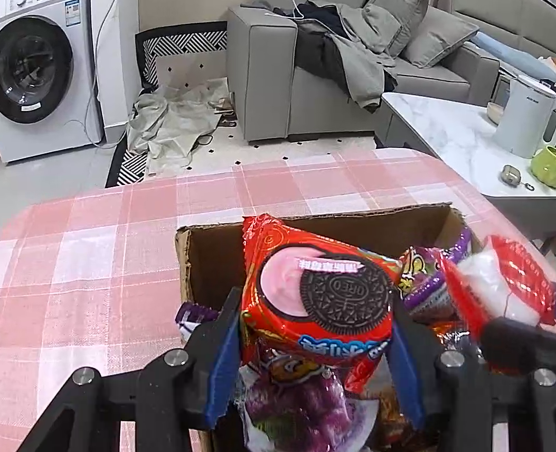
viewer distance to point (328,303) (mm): 103
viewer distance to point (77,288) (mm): 283
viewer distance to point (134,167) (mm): 1208
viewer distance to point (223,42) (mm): 1713
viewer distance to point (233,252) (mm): 212
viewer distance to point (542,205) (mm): 637
